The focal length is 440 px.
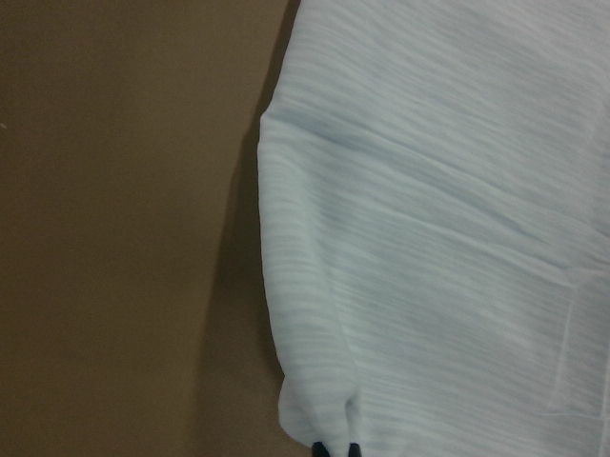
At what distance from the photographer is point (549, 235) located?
220mm

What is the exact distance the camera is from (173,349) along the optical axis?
0.19 meters

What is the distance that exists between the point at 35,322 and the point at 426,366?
0.17 metres

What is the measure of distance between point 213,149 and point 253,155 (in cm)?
1.7

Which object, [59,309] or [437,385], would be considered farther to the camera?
[437,385]

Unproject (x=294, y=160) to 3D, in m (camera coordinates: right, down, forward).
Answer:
(-0.005, -0.032, 0.197)

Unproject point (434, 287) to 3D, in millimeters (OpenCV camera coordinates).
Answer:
(60, 26, 206)

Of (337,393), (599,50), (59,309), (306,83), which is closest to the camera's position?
(337,393)

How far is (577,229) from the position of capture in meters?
0.22

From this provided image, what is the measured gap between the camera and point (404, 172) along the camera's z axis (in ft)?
0.69

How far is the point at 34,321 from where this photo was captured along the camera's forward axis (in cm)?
18.0

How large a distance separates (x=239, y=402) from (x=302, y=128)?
12.4 centimetres

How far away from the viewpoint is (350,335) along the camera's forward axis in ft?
0.65

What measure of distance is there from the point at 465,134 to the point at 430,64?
0.124 feet

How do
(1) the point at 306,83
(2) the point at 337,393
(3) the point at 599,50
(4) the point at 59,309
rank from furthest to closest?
(3) the point at 599,50
(1) the point at 306,83
(4) the point at 59,309
(2) the point at 337,393

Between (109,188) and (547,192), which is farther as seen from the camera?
(547,192)

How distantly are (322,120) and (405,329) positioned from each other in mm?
103

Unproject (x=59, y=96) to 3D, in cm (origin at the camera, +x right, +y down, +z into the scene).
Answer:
(-10.3, -5.6, 18.5)

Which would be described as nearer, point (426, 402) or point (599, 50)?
point (426, 402)

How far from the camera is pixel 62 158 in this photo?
0.605 feet

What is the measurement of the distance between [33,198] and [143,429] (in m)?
0.11

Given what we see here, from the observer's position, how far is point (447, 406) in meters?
0.20

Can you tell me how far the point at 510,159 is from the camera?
218mm
